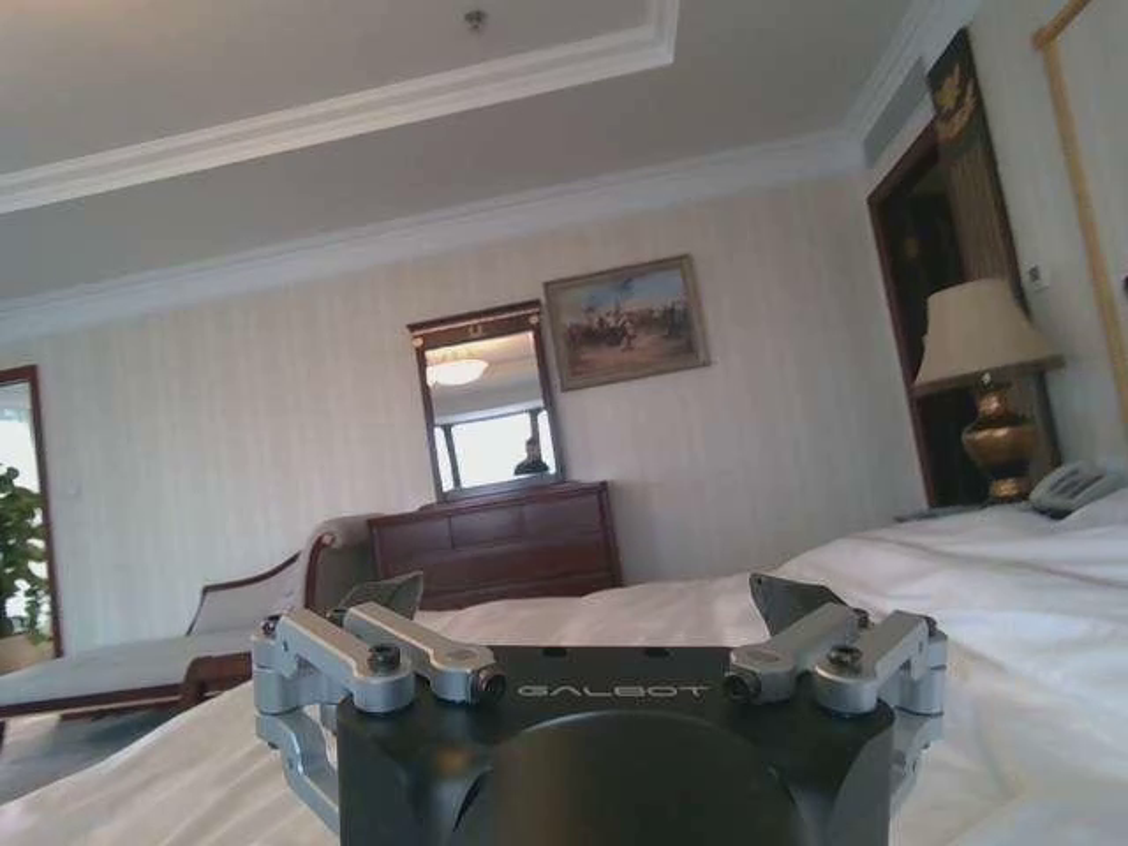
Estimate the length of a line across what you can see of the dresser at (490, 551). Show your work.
True size ~ 110.2 cm
Opposite edges: (376, 569), (613, 532)
Size in the image = sqrt((613 - 376)**2 + (569 - 532)**2) = 240 px
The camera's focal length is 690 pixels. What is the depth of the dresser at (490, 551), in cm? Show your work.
Distance from the camera = focal length * true size / size in the image = 690 * 110.2 / 240 = 316.8 cm
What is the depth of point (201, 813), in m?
0.67
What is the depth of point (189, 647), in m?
3.24
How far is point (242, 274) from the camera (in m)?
3.79
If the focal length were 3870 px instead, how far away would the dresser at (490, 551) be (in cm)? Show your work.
Distance from the camera = focal length * true size / size in the image = 3870 * 110.2 / 240 = 1777.0 cm
